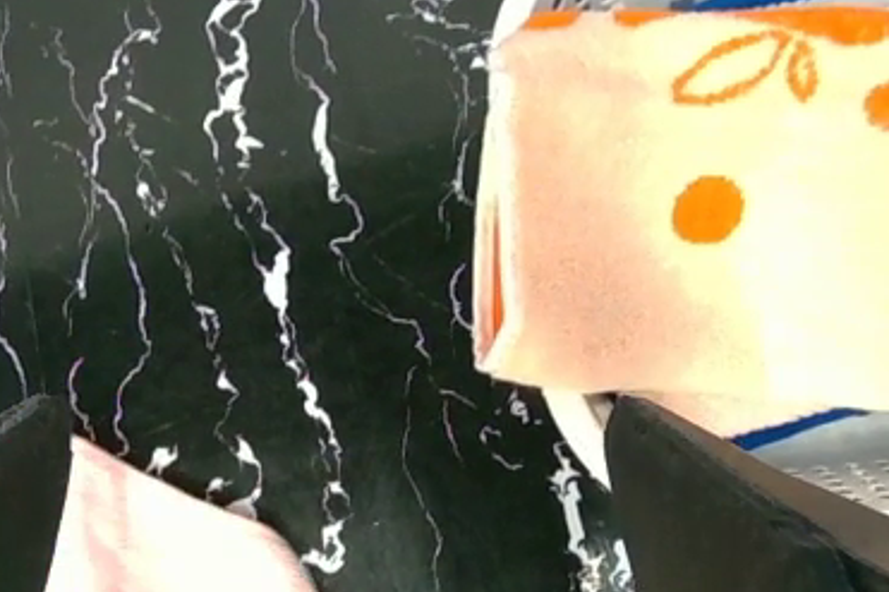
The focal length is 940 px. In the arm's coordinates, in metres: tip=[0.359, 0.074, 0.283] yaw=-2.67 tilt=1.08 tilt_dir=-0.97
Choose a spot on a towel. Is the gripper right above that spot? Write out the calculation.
Towel: pixel (787, 207)
Spot straight below the gripper: (489, 459)
Gap right in the image ~ 0.109 m
Gap up in the image ~ 0.080 m
Image right, in the arm's axes = (cos(yaw), sin(yaw)) = (cos(-2.67), sin(-2.67)) = (-0.891, -0.454)
Image up, in the arm's axes = (-sin(yaw), cos(yaw)) = (0.454, -0.891)
Move = gap right * image right + gap up * image up = 0.109 * (-0.891, -0.454) + 0.080 * (0.454, -0.891) = (-0.061, -0.121) m
Goal = tip + move = (0.359, 0.074) + (-0.061, -0.121) = (0.298, -0.047) m
Distance to move = sqrt((-0.061)**2 + (-0.121)**2) = 0.136 m
Lined up (within 0.02 m)? 0.136 >= 0.02, so no
